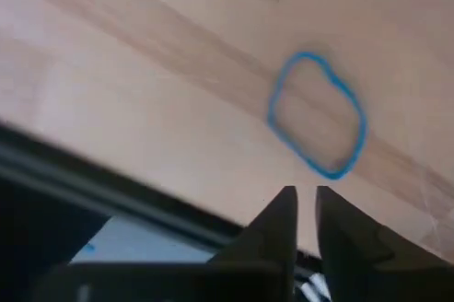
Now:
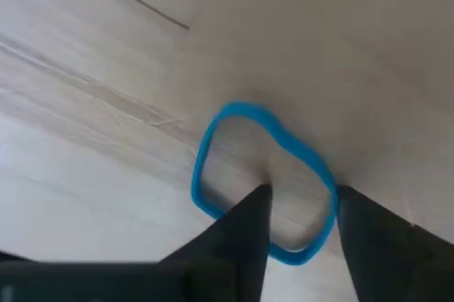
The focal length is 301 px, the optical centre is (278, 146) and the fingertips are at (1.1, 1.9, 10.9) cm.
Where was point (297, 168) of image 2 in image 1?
[338, 101]
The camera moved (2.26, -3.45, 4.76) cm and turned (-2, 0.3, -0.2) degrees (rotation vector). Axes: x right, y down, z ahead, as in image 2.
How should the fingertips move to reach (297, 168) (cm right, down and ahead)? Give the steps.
Same point in image 1: (338, 101)
Lens distortion: small
Without the rotation = (338, 101) rotated by (2, -0.3, 0.2) degrees = (337, 90)
Disparity in y = 90 - 168 = -78 px
Pixels from centre = 90 - 146 = -56 px
Depth = (focal length * move down - pixels from centre * move ahead) / disparity = (301 * (-3.45) - (-56) * 4.76) / (-78) = (-1038.45 - (-266.56)) / (-78) = -771.89 / (-78) = 9.9 cm
Right of the camera = (x - centre x) * depth / focal length = (297 - 278) * 9.9 / 301 = 0.6 cm
Down from the camera = (y - centre y) * depth / focal length = (168 - 146) * 9.9 / 301 = 0.7 cm
Offset = (right, down, depth) - fingertips = (0.6, 0.7, 9.9) - (1.1, 1.9, 10.9) = (-0.5, -1.2, -1.0) cm
Between the fingers? maybe
